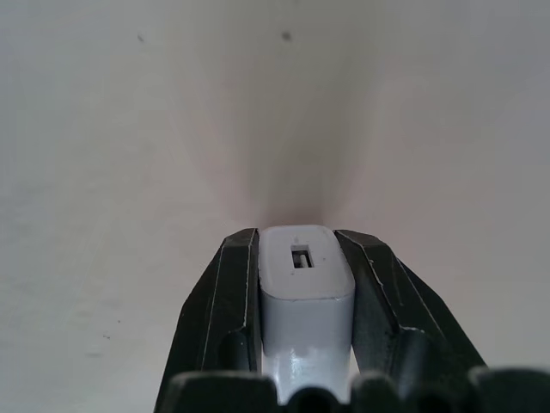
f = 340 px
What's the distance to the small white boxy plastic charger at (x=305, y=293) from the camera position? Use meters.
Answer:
0.075
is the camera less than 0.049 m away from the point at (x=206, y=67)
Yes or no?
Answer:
no
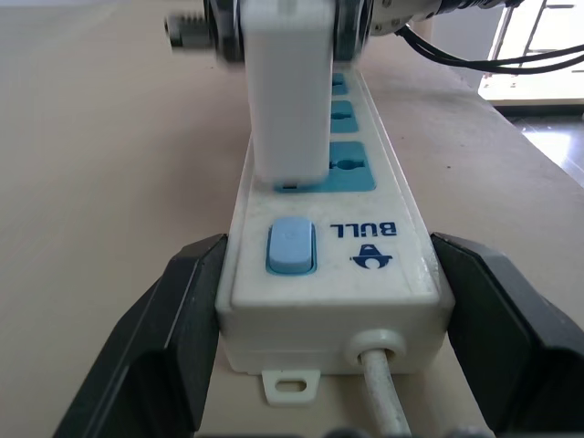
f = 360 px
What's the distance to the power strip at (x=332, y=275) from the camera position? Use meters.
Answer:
0.090
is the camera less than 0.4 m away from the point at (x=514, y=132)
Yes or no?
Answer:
yes
